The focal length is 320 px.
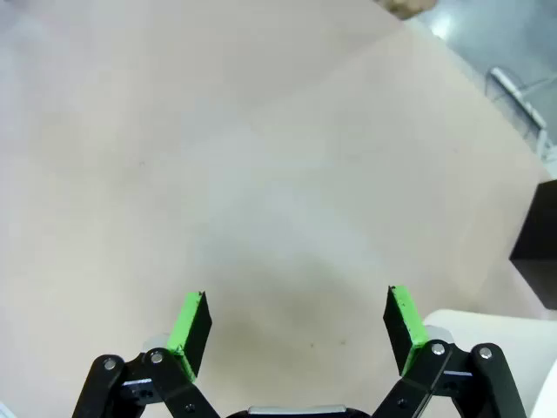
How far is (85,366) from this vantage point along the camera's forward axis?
0.719 feet

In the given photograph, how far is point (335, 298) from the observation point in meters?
0.250

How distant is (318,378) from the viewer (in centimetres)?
24.2

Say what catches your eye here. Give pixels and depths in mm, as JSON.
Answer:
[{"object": "black box", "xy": [535, 245], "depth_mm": 247}]

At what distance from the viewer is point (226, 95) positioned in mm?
255

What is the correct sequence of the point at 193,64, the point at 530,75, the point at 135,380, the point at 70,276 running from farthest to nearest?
1. the point at 530,75
2. the point at 193,64
3. the point at 70,276
4. the point at 135,380

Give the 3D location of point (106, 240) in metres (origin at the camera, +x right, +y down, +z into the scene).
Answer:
(-0.141, 0.020, 0.233)

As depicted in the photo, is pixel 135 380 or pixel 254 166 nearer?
pixel 135 380

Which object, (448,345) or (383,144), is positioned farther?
(383,144)

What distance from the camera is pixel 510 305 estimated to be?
0.271 m

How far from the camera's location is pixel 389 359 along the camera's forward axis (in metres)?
0.250

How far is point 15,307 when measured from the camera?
0.703 feet

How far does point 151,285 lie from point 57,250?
9.4cm

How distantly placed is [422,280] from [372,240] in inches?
2.45

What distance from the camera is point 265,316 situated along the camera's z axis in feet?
0.795

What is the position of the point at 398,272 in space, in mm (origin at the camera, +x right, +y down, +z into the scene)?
(103, 48, 258)

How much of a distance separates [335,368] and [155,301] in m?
0.159

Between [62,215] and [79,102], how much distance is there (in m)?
0.105
